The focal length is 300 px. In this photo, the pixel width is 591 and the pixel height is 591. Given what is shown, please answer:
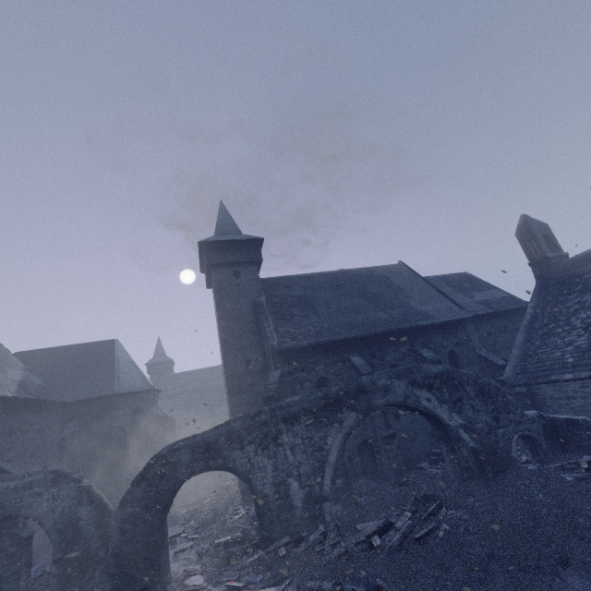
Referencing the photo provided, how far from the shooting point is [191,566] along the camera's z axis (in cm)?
1006

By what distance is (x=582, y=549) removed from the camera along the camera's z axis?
6520 mm

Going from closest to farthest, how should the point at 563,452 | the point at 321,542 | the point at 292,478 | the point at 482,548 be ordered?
1. the point at 482,548
2. the point at 321,542
3. the point at 292,478
4. the point at 563,452

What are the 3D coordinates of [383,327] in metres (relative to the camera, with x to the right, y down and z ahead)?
(5.24, 1.89, 17.55)

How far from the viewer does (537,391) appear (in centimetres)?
1505

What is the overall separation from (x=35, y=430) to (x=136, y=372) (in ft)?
26.8

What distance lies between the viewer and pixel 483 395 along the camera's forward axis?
483 inches

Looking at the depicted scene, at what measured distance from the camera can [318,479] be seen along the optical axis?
10.3 meters

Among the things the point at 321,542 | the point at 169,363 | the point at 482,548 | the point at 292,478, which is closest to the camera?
the point at 482,548

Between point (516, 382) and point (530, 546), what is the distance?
1137 centimetres

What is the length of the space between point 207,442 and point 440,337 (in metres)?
14.8

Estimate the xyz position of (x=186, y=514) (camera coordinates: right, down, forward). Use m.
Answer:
(-5.63, 11.38, 15.34)

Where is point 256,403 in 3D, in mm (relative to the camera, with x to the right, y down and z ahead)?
(-2220, 6087, 16719)

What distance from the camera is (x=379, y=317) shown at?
18.5 m

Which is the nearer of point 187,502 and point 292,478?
point 292,478

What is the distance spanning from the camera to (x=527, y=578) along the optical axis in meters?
5.82

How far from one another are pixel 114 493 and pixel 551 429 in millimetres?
22707

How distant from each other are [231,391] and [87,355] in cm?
1391

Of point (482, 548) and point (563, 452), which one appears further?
point (563, 452)

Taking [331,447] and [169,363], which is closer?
[331,447]

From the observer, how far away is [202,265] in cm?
2205

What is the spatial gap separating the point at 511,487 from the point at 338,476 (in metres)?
5.94

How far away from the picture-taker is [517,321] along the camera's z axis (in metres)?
20.8
